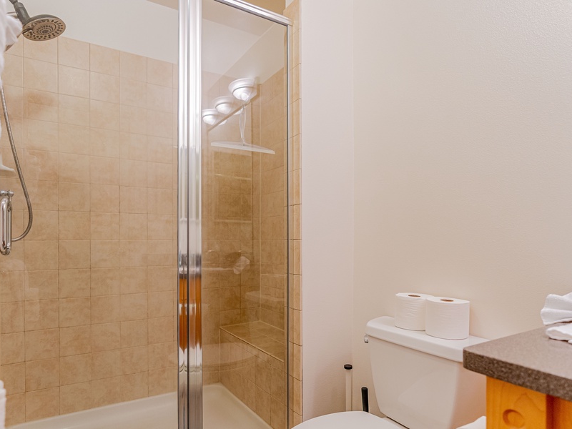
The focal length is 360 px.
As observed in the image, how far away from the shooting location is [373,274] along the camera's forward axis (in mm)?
1691

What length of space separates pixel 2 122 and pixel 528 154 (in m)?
1.91

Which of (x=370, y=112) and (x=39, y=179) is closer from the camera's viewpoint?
(x=39, y=179)

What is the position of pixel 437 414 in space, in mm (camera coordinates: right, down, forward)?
(479, 639, 1221)

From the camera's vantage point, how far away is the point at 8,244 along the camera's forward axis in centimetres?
139

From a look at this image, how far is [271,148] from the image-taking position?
164 cm

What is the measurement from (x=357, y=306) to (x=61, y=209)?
1.42m

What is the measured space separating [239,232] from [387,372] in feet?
2.55

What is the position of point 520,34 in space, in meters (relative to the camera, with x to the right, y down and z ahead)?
(0.73, -0.57, 1.24)

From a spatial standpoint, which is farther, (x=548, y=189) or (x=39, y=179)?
(x=39, y=179)

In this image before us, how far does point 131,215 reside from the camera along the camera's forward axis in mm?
1604

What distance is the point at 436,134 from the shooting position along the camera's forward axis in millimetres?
1463

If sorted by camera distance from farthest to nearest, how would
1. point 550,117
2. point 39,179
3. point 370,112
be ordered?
1. point 370,112
2. point 39,179
3. point 550,117

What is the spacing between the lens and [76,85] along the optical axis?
1.54 meters

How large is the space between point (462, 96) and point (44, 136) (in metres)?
1.64

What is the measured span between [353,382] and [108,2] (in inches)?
79.7

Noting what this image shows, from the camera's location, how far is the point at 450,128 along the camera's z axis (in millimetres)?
1417

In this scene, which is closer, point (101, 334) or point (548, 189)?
point (548, 189)

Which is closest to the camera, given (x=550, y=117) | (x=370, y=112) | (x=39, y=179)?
(x=550, y=117)

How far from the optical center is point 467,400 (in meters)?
1.20

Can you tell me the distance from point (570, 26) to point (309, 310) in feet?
4.26

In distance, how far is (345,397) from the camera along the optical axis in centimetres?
169

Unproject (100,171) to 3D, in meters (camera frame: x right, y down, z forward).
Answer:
(-0.84, -0.20, 1.57)
